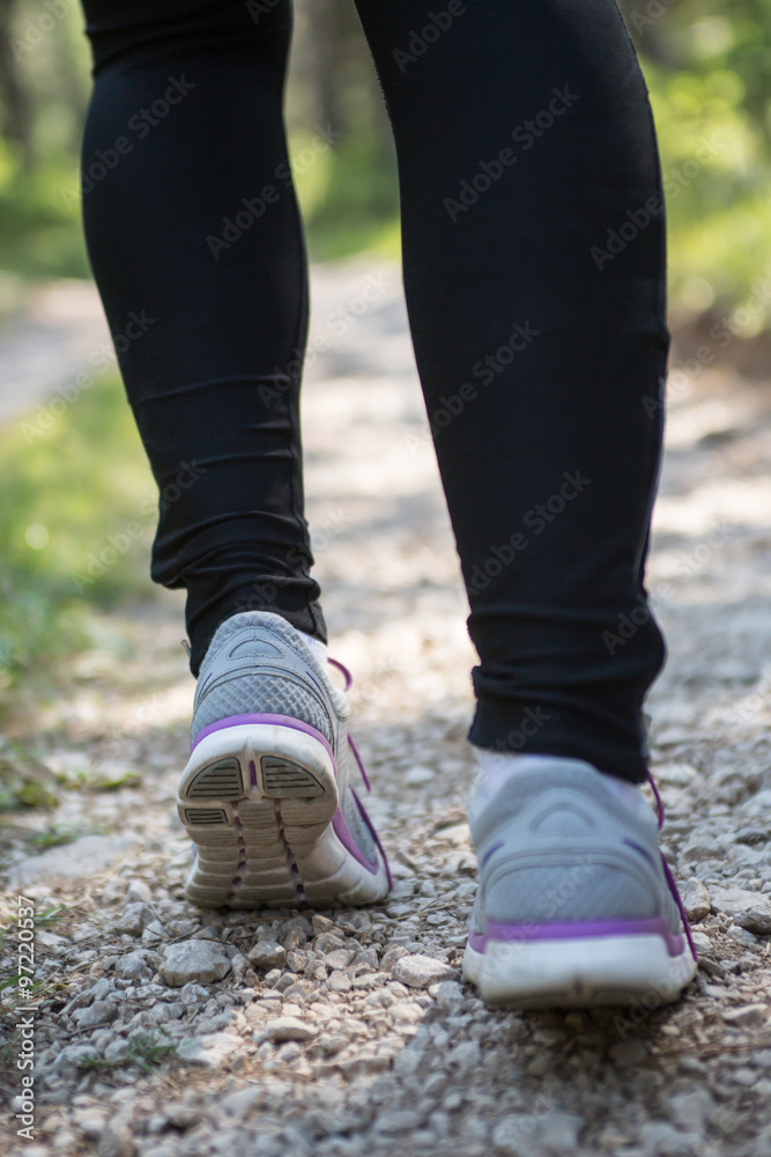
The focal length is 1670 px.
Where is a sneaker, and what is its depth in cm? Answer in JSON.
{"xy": [274, 778], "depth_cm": 64.0}
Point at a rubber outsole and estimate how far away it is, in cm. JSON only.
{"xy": [579, 972], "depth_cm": 55.0}
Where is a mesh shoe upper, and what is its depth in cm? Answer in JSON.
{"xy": [276, 687], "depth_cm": 65.3}
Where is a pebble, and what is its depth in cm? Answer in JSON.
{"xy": [193, 963], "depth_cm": 67.0}
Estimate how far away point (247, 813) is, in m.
0.649
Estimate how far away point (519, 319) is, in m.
0.591
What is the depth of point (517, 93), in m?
0.591
